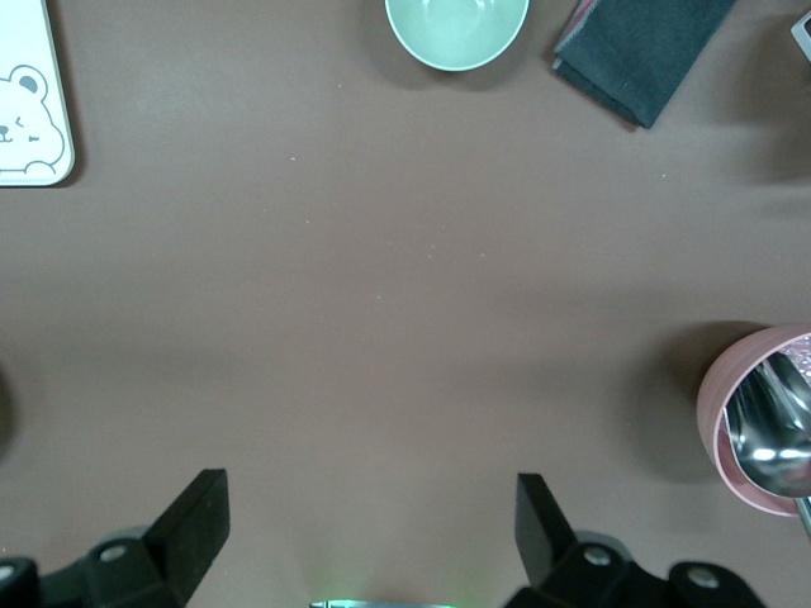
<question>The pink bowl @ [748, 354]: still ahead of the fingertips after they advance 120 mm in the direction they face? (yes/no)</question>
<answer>yes</answer>
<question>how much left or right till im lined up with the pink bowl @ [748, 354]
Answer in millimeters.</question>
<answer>Estimate: 332 mm to the right.</answer>
